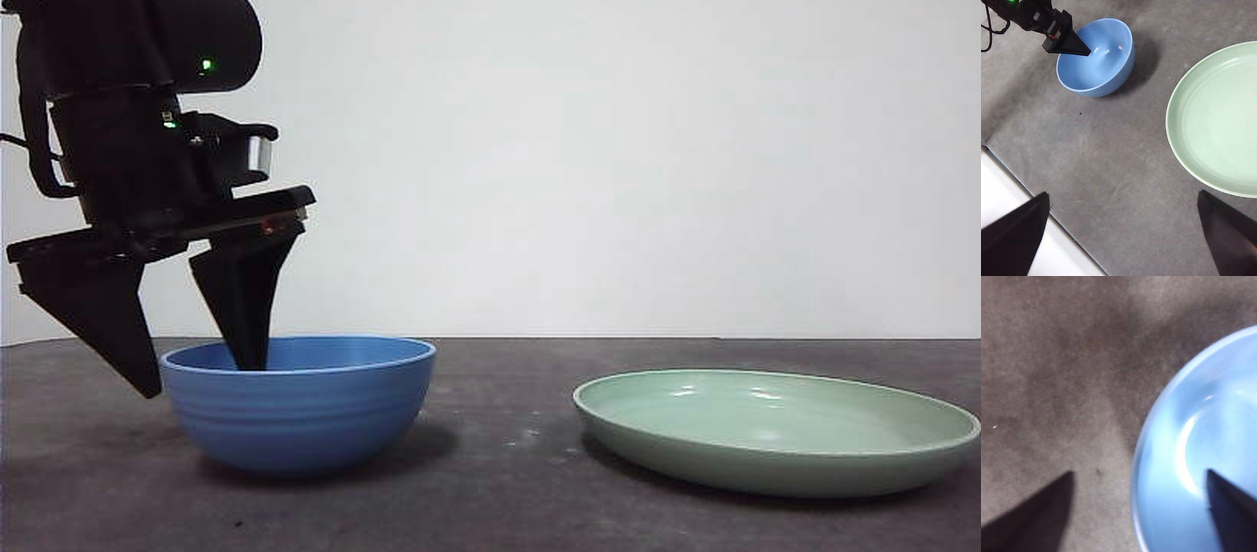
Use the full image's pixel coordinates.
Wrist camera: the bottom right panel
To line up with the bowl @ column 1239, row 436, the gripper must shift right.
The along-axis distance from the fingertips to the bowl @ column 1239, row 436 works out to 38 mm.
